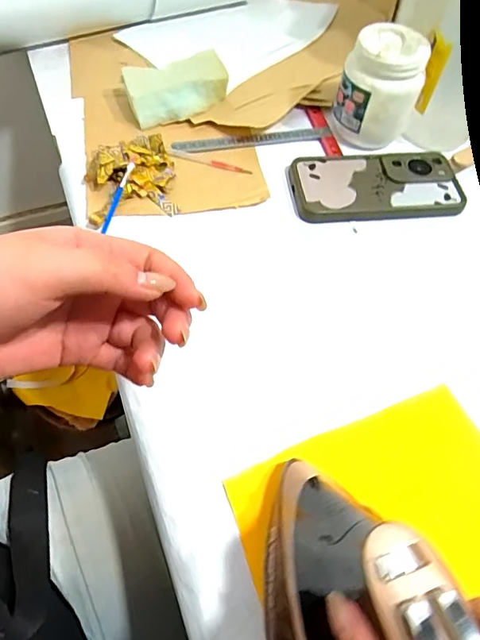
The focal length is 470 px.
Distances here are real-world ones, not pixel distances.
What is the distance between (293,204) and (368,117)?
116 millimetres

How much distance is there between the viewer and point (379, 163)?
18.21 inches

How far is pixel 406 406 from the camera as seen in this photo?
0.344m

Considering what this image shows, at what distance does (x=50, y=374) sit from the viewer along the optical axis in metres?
0.791

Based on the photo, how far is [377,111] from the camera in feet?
1.458

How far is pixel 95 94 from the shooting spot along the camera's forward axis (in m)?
0.511

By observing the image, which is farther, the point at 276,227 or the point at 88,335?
the point at 276,227

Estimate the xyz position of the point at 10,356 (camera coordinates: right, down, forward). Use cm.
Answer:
(-12.3, 2.0, 25.0)

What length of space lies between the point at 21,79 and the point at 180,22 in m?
0.219

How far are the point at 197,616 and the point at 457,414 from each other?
0.730 ft

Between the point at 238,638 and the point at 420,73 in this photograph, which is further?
the point at 420,73

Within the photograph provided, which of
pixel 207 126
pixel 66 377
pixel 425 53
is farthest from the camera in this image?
pixel 66 377

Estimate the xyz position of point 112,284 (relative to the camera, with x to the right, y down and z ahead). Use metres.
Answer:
(-0.062, -0.017, 0.226)

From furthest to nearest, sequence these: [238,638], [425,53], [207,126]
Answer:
[207,126] → [425,53] → [238,638]

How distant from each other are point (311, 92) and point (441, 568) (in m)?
0.483

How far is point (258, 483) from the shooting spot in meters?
0.310

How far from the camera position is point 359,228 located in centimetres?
43.3

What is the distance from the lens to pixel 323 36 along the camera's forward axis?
57.0 cm

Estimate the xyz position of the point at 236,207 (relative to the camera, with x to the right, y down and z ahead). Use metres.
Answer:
(-0.003, -0.105, 0.436)

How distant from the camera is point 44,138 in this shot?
28.56 inches

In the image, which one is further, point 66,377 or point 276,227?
point 66,377

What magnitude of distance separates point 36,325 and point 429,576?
0.719ft

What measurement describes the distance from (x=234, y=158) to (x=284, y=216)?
3.63 inches
